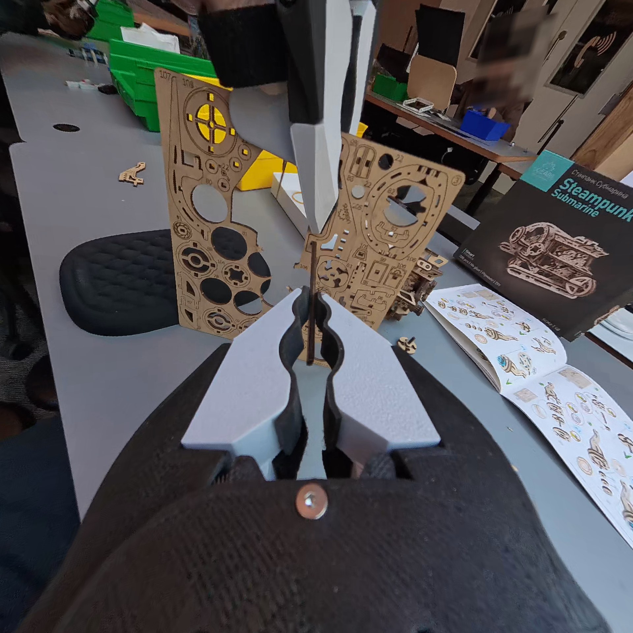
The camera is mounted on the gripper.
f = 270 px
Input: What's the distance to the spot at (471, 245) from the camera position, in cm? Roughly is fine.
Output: approx. 43 cm
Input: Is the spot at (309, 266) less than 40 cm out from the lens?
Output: yes
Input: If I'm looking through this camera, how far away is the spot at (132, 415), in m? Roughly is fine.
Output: approx. 0.19 m
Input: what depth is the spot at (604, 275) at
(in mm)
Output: approx. 325 mm
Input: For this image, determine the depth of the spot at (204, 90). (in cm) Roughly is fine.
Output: approx. 13 cm
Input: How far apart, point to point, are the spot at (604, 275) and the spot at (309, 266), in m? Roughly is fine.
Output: approx. 0.38 m
